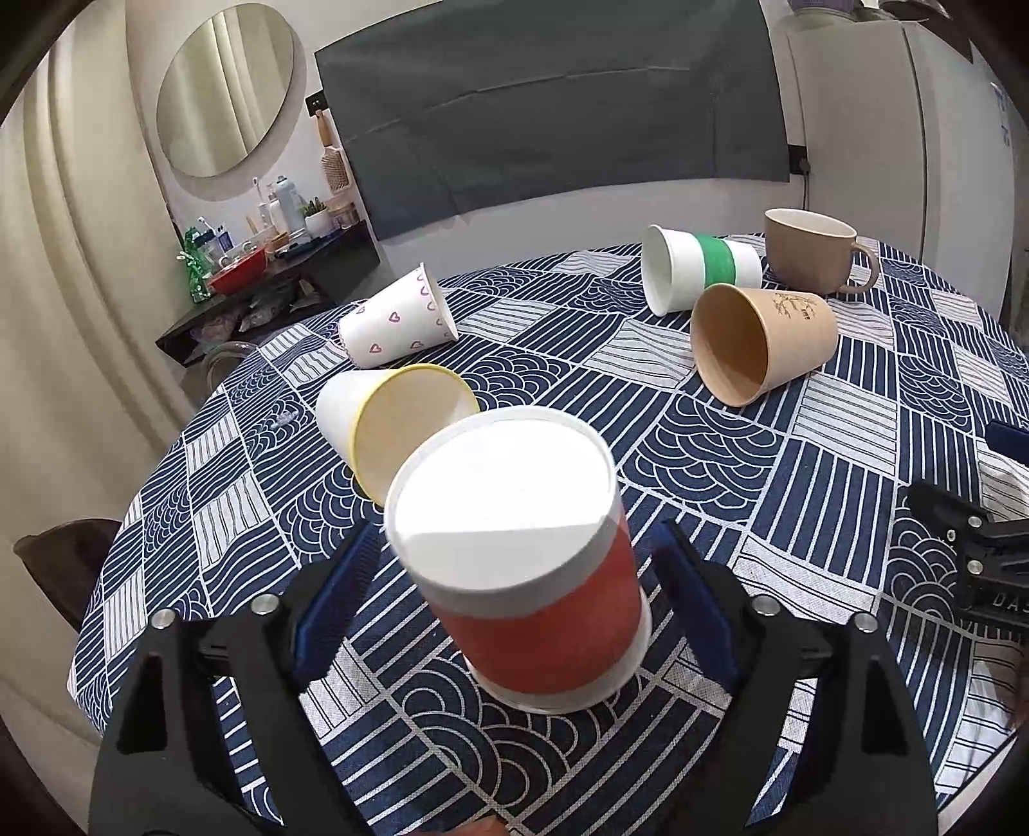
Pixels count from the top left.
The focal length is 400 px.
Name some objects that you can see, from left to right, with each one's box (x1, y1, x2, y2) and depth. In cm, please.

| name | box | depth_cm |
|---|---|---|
| green bottle | [178, 227, 212, 304] | 85.3 |
| brown chair | [204, 341, 258, 393] | 75.3 |
| red bowl | [208, 249, 267, 295] | 74.9 |
| white cup pink hearts | [338, 264, 459, 368] | 30.0 |
| white green striped cup | [642, 225, 762, 316] | 25.4 |
| brown paper cup | [691, 284, 838, 407] | 21.9 |
| beige mug | [765, 208, 880, 295] | 25.6 |

